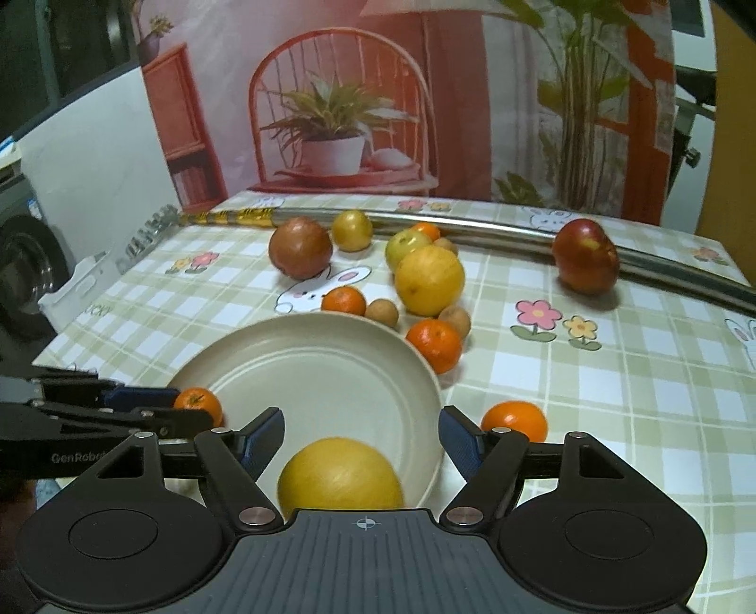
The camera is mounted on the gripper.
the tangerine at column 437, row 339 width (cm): 3.8
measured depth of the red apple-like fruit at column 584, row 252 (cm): 25.0
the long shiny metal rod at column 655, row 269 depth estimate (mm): 267
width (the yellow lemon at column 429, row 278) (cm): 5.6
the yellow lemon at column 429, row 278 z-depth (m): 0.260
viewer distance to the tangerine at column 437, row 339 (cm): 23.0
